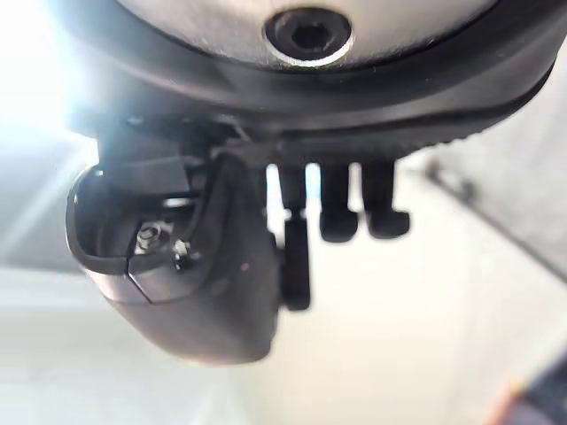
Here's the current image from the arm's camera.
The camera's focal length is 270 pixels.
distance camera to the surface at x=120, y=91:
4.8 cm
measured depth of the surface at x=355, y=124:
5.6 cm
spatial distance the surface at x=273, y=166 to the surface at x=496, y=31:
5.3 cm
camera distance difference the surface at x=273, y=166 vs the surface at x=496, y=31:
3.1 cm
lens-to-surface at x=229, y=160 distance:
6.2 cm
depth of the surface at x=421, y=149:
6.7 cm
